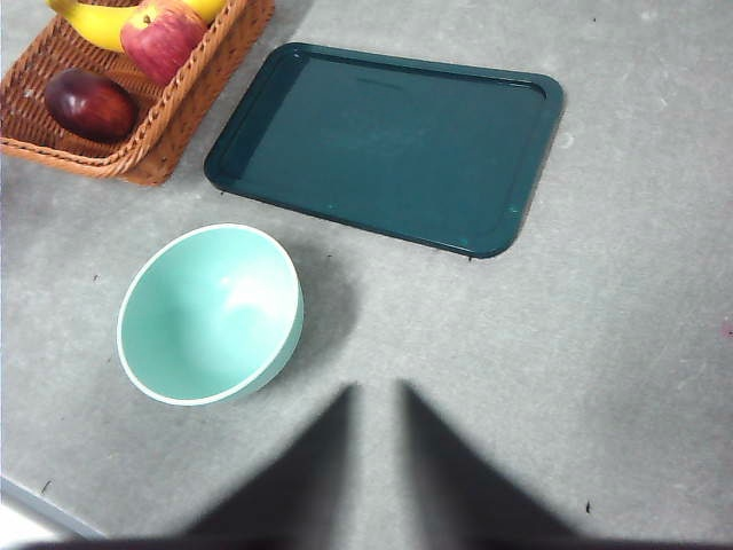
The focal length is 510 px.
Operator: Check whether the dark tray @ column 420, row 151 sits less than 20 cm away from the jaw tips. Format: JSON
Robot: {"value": false}
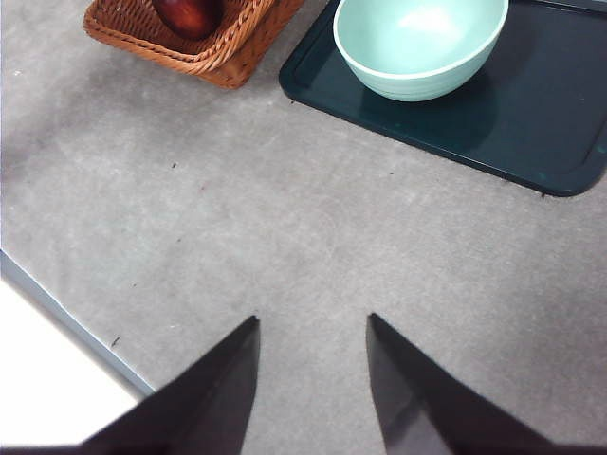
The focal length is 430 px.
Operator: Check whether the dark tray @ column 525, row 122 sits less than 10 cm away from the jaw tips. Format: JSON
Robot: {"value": false}
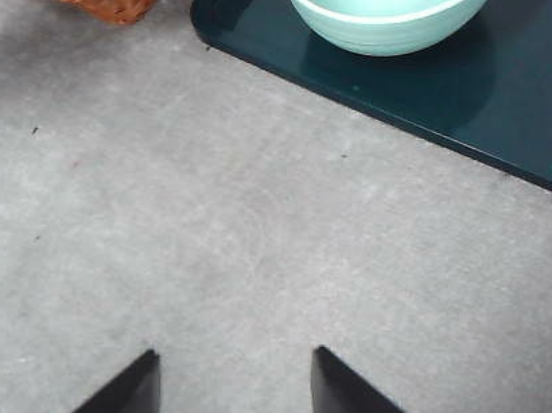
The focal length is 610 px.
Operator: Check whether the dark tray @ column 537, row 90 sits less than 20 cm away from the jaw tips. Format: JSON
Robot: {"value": false}
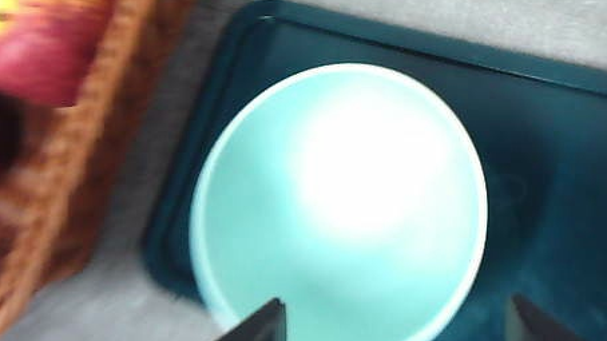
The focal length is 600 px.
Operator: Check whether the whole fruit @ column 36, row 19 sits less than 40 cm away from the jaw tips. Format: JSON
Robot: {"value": true}
